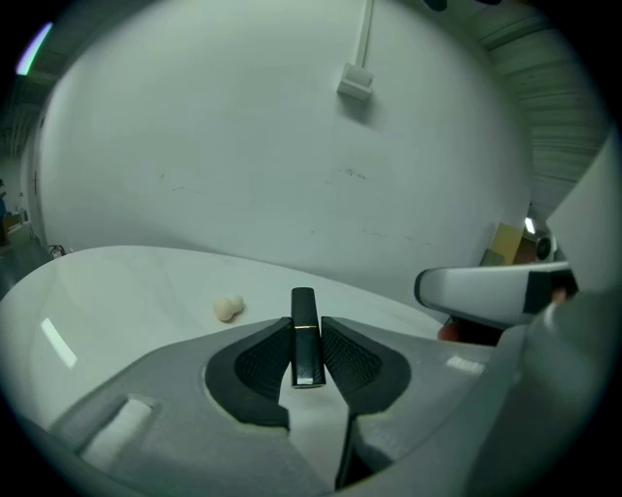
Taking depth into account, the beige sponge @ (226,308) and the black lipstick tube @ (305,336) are eighteen centimetres apart.
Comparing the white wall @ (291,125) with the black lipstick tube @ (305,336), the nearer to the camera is the black lipstick tube.
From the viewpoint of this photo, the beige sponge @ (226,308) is twenty-two centimetres away.
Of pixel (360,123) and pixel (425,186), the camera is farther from pixel (425,186).
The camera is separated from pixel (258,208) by thirty-nine centimetres.
